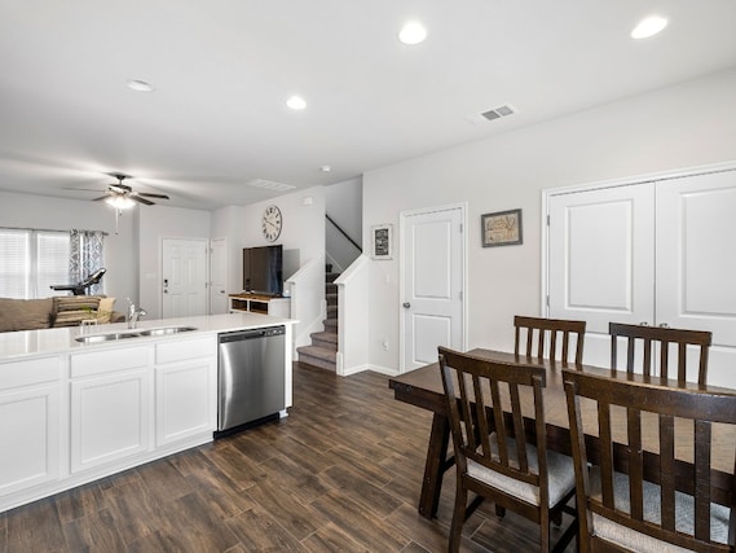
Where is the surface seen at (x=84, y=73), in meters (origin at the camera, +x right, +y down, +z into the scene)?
(-1.85, -1.33, 2.38)

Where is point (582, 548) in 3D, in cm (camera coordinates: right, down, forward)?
(72, 92, 122)

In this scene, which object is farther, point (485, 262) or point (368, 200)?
point (368, 200)

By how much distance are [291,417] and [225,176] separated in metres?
3.43

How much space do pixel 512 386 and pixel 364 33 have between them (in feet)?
6.43

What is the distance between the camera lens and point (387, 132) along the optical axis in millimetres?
3448

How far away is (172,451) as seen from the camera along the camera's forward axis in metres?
2.61

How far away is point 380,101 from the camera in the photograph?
282 centimetres

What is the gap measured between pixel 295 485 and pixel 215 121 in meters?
2.94

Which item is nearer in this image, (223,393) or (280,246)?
(223,393)

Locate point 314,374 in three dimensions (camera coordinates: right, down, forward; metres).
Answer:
(-0.67, 1.24, 4.59)

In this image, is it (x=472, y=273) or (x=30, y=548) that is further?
(x=472, y=273)

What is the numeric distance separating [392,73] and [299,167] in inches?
95.0

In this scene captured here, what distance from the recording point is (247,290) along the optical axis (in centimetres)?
649

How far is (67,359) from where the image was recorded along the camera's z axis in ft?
7.08

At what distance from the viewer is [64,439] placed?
2.14 metres

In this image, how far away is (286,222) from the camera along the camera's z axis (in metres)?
6.22

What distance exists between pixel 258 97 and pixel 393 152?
1672 millimetres

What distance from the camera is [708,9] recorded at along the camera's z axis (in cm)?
185

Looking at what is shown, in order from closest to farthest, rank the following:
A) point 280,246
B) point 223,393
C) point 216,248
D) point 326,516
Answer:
point 326,516 → point 223,393 → point 280,246 → point 216,248

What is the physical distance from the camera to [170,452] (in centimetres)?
259

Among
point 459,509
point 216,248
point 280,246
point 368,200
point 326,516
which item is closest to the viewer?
point 459,509

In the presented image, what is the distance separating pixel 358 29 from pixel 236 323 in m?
2.33
